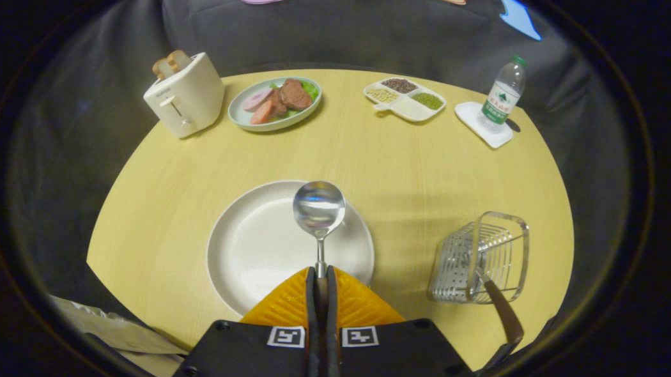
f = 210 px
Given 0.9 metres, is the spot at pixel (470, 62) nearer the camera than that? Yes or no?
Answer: yes
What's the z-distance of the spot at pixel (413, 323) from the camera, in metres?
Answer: 0.064
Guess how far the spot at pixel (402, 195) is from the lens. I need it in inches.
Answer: 12.1
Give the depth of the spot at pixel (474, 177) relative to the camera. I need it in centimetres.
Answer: 31.3
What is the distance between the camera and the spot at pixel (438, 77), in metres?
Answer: 0.516
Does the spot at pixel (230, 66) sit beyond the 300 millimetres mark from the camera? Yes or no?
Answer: yes
